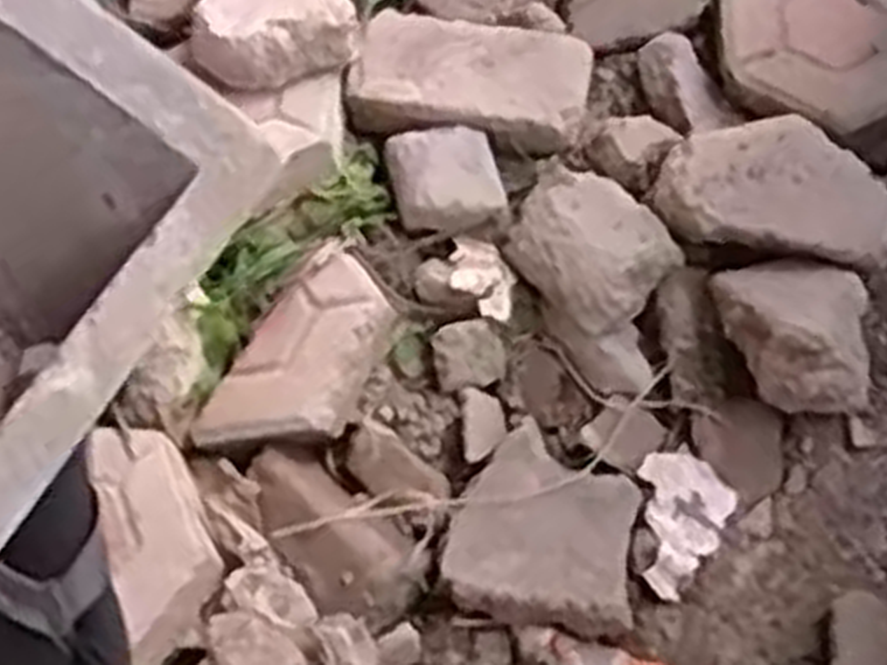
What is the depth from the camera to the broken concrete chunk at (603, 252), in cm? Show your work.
Edge pixels: (521, 201), (643, 308)
True span across the line of sight ≈ 14.0 cm
Span in pixels = √((643 - 521)² + (308 - 201)²) = 162 px
Focal length ≈ 1260 px
Distance from the camera = focal length × true span / span in pixels = 1260 × 14.0 / 162 = 108.9 cm
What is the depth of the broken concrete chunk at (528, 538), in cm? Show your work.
Edge pixels: (531, 425), (531, 624)
True span across the line of sight ≈ 16.0 cm
Span in pixels = 624 - 425 = 199 px
Distance from the camera = focal length × true span / span in pixels = 1260 × 16.0 / 199 = 101.3 cm
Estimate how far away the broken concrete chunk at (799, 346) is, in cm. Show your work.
Edge pixels: (710, 292), (868, 292)
True span across the line of sight ≈ 13.1 cm
Span in pixels = 868 - 710 = 158 px
Distance from the camera = focal length × true span / span in pixels = 1260 × 13.1 / 158 = 104.5 cm
